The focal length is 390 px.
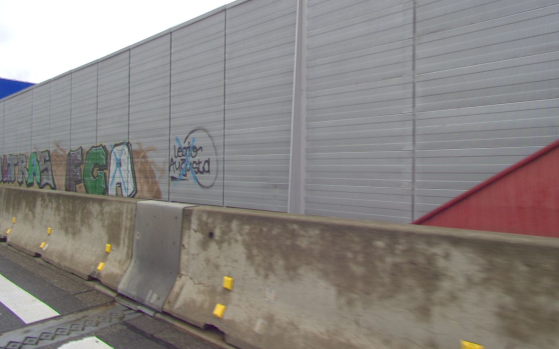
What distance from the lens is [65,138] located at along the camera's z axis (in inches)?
535

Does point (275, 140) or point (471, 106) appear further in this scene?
point (275, 140)

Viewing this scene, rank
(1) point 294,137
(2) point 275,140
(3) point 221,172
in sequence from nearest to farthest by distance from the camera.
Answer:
(1) point 294,137
(2) point 275,140
(3) point 221,172

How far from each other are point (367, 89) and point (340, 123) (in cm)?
65

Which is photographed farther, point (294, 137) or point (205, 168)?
point (205, 168)

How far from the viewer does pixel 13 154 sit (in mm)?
17644

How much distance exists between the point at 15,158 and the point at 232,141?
14.3 m

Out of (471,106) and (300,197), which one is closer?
(471,106)

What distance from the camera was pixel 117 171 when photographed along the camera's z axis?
10955 millimetres

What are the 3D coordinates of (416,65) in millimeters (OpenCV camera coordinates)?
(1835, -1417, 5215)

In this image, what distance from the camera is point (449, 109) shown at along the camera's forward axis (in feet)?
16.1

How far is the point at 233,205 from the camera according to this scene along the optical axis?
7679mm

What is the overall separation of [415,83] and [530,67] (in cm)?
135

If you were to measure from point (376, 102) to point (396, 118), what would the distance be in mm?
415

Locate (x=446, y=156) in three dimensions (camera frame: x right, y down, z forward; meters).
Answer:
(2.12, -0.22, 4.96)

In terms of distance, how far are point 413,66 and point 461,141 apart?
1.19 m

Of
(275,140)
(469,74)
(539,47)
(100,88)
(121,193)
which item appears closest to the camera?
(539,47)

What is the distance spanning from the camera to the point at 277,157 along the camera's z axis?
22.9ft

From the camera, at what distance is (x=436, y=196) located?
503 cm

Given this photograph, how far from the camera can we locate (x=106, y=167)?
11763mm

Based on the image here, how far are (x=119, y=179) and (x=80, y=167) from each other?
2.62 meters

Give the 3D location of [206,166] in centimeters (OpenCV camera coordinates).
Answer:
(-152, -17, 827)

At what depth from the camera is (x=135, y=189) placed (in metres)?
10.4
